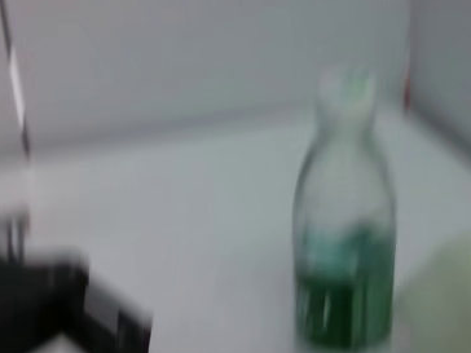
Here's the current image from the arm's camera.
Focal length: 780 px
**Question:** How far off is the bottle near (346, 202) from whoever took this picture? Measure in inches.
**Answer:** 16.4 inches, roughly.

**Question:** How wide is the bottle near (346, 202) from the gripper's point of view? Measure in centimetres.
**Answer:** Something like 5.5 centimetres.

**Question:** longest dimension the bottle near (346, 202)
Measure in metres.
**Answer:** I'd put the bottle near (346, 202) at 0.159 metres.

